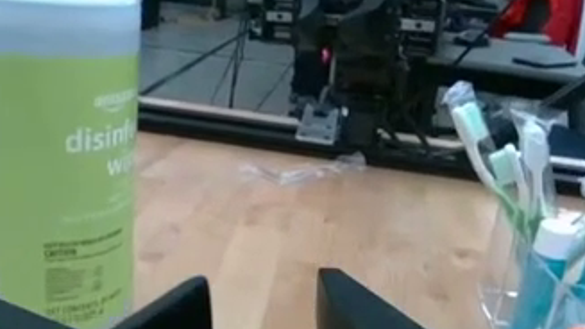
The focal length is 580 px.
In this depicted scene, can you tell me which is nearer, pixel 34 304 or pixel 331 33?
pixel 34 304

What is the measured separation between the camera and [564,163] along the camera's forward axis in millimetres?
856

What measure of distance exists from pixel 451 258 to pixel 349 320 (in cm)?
49.3

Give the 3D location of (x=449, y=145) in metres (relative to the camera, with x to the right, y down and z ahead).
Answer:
(0.219, -0.026, 0.827)

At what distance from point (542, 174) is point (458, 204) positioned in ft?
1.003

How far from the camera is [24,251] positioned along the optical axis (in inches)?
12.57

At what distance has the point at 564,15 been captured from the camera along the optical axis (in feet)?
11.897

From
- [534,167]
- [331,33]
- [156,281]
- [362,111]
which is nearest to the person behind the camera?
[534,167]

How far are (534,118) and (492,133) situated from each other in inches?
1.20

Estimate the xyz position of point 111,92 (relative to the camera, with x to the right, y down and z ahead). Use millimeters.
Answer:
(-98, -39, 309)

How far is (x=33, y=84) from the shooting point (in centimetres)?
28.6

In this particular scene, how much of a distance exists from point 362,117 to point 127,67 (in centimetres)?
48.6

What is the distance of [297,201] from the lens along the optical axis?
2.084ft

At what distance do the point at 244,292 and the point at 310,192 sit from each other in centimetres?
23.4

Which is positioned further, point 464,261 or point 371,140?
point 371,140

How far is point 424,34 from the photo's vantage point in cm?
57.8

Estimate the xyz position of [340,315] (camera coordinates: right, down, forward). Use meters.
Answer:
(0.007, 0.023, 0.089)

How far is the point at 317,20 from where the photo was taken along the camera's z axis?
57.1 cm

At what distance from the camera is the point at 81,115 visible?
30.1cm

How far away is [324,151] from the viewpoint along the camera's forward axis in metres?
0.790

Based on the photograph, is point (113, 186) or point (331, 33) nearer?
point (113, 186)

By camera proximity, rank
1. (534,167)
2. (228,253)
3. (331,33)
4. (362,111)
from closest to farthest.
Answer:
(534,167), (228,253), (331,33), (362,111)

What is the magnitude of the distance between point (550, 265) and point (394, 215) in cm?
25.2
